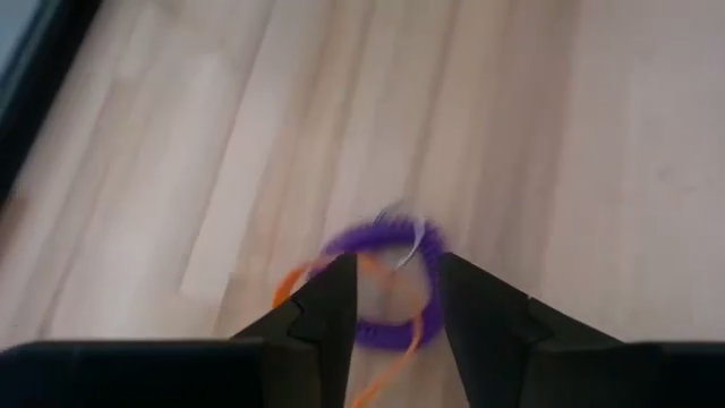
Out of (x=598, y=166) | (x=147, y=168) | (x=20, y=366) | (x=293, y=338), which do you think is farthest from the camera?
(x=147, y=168)

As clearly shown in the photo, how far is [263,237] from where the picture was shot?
0.514ft

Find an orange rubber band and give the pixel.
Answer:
(288, 287)

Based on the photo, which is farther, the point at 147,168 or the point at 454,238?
the point at 147,168

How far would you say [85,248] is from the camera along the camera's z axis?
0.183 meters

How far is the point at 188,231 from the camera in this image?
0.552 feet

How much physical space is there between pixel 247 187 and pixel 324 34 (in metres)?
0.085

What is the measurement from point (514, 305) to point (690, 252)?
0.084 m

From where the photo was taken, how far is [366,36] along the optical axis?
174 millimetres

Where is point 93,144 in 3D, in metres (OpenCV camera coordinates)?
(-0.154, -0.035, 0.205)

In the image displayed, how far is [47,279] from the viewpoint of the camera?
0.604ft

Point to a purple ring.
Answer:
(380, 245)

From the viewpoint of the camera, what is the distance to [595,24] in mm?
144

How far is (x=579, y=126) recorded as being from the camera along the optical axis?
13.4cm

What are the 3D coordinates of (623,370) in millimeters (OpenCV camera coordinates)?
(28, 17, 39)

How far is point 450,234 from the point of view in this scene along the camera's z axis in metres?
0.135

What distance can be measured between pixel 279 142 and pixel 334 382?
120 millimetres

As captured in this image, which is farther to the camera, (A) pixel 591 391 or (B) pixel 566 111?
(B) pixel 566 111

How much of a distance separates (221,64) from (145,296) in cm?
12.3
